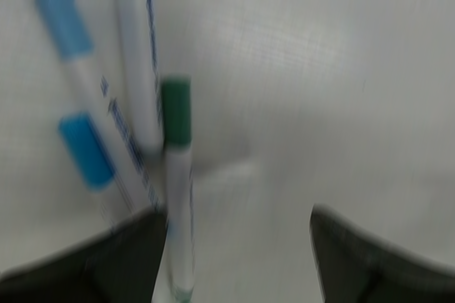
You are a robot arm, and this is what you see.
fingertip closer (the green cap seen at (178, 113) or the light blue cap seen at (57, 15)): the green cap
